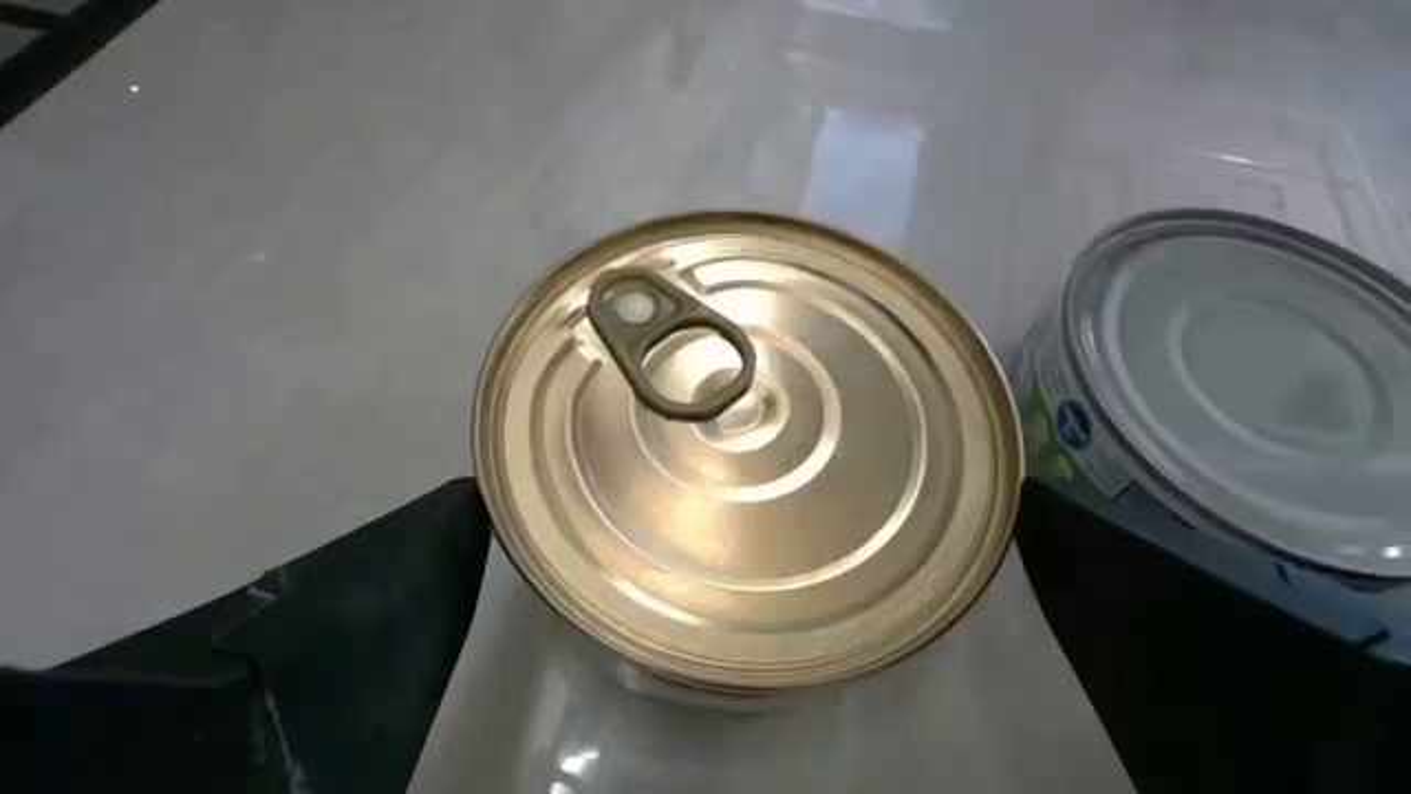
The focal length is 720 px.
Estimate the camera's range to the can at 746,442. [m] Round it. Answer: 0.10
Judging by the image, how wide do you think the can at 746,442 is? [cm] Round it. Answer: 8
